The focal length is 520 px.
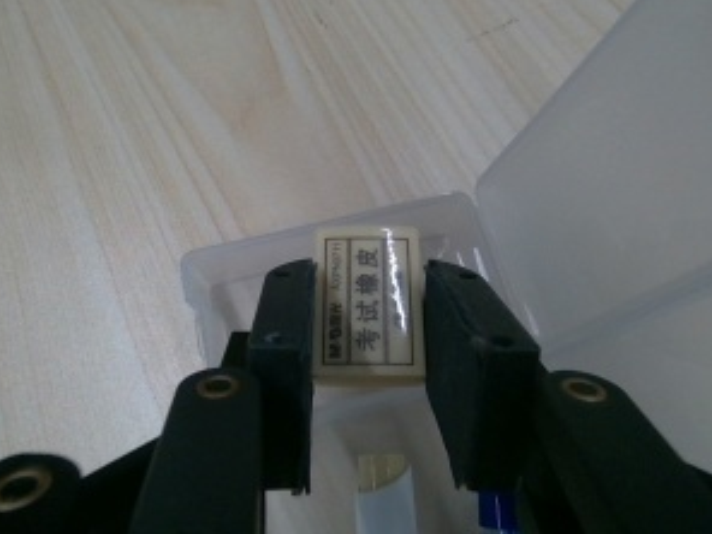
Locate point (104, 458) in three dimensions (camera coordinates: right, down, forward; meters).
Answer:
(-0.061, 0.047, 0.123)

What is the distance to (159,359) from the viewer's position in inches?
5.20

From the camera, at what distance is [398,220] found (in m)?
0.147

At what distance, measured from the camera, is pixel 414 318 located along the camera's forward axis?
9.2 centimetres

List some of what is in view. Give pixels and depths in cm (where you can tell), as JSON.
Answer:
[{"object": "light wood table", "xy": [25, 157], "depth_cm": 15.4}, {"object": "small cream eraser", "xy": [366, 309], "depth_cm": 9.3}, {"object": "blue pen", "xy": [496, 518]}, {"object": "clear plastic box", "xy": [210, 282]}]

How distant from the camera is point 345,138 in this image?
157 mm

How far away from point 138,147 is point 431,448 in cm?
12.0

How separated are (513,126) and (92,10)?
0.149 meters

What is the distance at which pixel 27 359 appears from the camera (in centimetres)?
13.1

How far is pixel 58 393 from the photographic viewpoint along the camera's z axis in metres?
0.129

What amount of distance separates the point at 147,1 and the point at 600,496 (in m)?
0.198

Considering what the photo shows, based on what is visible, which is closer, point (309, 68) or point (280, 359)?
point (280, 359)

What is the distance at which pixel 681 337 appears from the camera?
86mm

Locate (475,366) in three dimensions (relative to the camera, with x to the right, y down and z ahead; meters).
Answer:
(0.015, 0.013, 0.069)

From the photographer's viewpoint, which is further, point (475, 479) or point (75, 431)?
point (75, 431)

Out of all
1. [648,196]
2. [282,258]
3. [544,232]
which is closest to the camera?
[648,196]

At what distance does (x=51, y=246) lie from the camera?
14.3cm

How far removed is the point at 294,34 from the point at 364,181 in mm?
61
